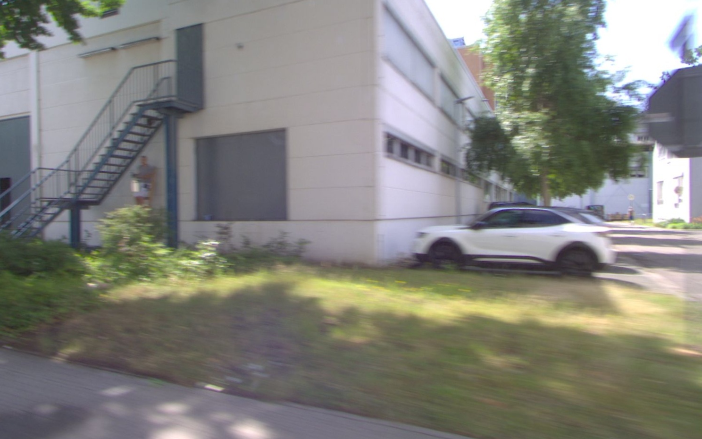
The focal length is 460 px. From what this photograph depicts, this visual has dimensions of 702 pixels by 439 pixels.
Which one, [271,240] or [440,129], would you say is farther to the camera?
[440,129]

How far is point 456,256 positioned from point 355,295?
3887 mm

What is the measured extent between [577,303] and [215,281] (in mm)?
5616

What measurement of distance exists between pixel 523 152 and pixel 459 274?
7.35 meters

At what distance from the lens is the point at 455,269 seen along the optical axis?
966 cm

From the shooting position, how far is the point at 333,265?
11.2 m

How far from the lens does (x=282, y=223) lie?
1178 cm

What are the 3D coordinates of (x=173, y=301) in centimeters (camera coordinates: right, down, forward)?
(-252, 113, 646)

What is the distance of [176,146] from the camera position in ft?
40.3

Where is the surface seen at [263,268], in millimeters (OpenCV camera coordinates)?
(-1737, 935, 9084)

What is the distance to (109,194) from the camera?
13824 millimetres

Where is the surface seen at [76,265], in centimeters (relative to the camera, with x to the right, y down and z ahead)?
(-478, 78, 779)

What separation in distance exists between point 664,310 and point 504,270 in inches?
135

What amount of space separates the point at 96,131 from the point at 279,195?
7.29 meters

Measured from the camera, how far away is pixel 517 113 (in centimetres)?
1759

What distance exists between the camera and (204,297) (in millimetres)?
6679

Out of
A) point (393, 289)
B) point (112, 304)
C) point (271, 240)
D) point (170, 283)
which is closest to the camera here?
point (112, 304)

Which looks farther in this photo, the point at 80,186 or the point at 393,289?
the point at 80,186

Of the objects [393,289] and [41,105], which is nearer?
[393,289]

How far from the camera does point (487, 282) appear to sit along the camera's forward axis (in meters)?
8.77

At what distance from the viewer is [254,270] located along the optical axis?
9.12 m

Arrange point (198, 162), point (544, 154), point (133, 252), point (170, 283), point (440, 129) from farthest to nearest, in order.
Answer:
point (440, 129)
point (544, 154)
point (198, 162)
point (133, 252)
point (170, 283)

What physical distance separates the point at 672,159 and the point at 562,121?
11916mm
